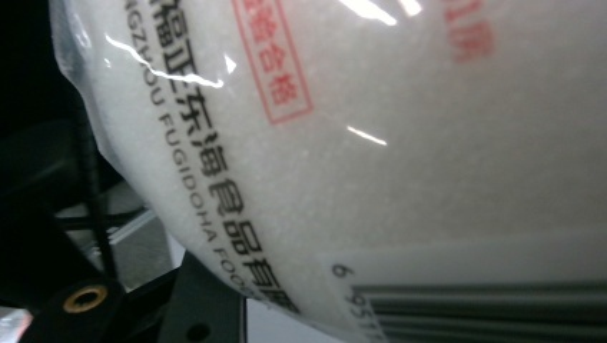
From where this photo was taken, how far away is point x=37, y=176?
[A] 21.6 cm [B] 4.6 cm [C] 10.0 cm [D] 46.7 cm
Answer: [A] 21.6 cm
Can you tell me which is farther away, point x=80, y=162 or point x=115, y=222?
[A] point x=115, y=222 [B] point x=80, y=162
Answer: [A] point x=115, y=222
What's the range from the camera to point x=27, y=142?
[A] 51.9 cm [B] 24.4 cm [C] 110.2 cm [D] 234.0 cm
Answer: [B] 24.4 cm
